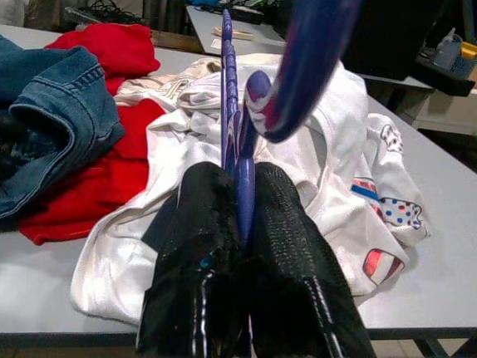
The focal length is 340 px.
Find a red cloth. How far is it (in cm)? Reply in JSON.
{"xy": [67, 210], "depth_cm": 26.0}
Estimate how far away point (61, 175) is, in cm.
25.5
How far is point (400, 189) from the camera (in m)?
0.310
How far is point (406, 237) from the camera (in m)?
0.299
